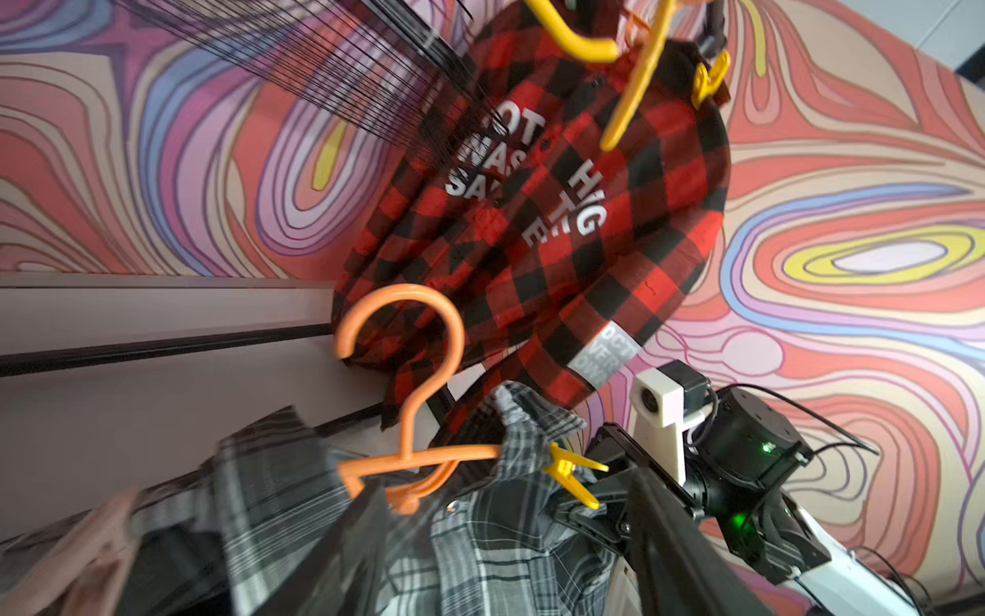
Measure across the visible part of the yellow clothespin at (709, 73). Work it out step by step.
True span ≈ 5.9 cm
Opposite edges: (693, 105), (723, 50)
Span in pixels = √((723 − 693)² + (105 − 50)²) = 63 px
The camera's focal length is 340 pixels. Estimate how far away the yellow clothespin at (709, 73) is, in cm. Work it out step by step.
Distance = focal length × true span ÷ span in pixels = 340 × 5.9 ÷ 63 = 31.8 cm
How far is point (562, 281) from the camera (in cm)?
42.5
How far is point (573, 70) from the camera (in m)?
0.419
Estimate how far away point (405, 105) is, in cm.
53.5
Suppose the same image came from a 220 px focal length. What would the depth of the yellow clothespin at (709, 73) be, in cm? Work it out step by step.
Distance = focal length × true span ÷ span in pixels = 220 × 5.9 ÷ 63 = 20.6 cm
